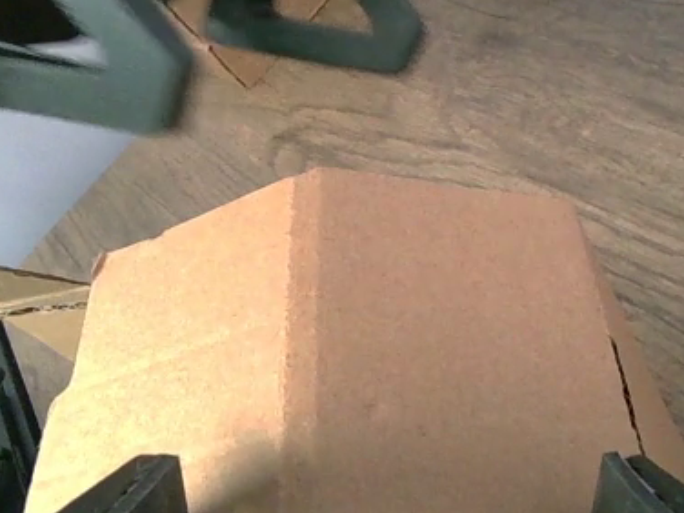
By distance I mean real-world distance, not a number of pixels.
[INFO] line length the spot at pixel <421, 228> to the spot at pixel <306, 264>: 2.3 centimeters.
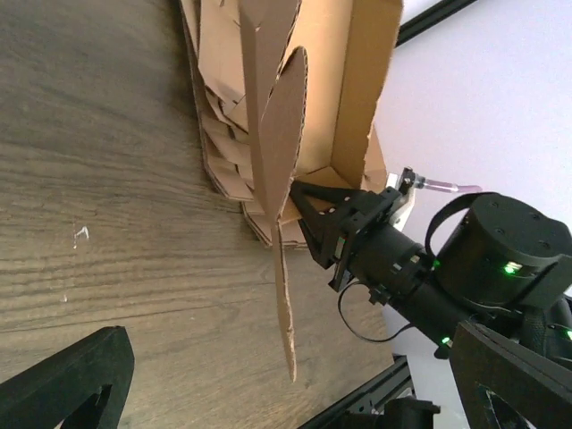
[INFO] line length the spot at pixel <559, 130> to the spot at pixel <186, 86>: 68.0 centimeters.
